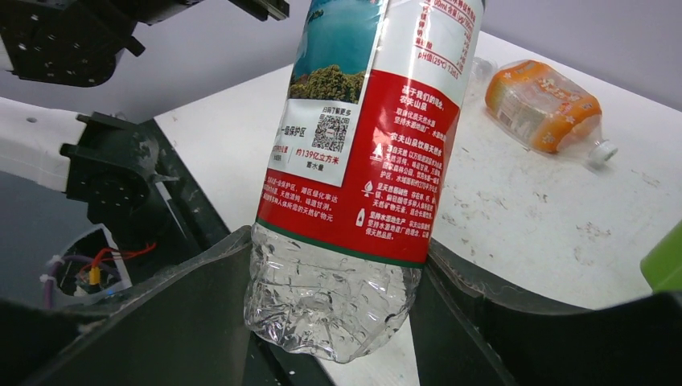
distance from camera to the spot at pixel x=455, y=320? around 8.5 cm
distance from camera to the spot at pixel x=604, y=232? around 41.7 cm
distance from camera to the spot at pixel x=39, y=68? around 24.1 cm
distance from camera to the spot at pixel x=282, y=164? around 11.1 cm
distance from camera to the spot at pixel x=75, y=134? around 31.8 cm
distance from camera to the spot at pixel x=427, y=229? around 11.1 cm
